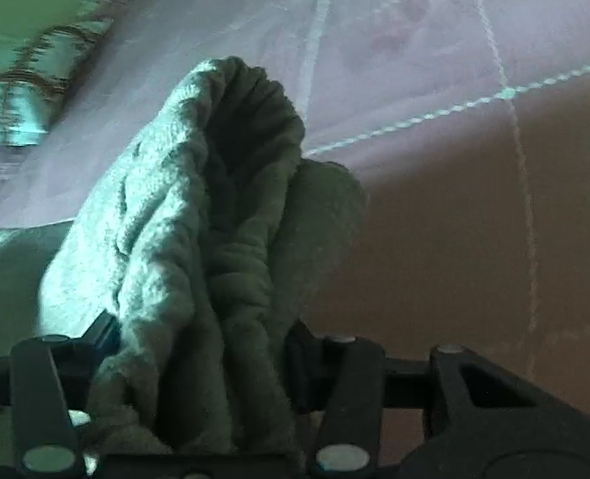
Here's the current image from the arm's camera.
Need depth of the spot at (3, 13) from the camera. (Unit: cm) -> approximately 125.9 cm
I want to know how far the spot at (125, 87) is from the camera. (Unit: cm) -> approximately 69.8 cm
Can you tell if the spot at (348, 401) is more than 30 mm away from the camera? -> yes
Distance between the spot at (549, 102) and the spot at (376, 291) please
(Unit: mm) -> approximately 153 mm
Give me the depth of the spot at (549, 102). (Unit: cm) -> approximately 26.4 cm
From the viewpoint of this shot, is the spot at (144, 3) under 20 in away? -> no
